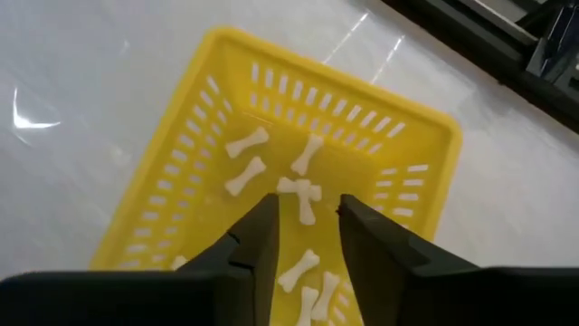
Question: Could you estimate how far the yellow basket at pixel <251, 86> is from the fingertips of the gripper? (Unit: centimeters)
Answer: about 7.2 cm

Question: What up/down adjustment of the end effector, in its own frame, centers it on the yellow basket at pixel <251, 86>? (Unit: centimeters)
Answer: 3.9 cm up

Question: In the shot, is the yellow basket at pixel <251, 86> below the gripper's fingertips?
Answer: no

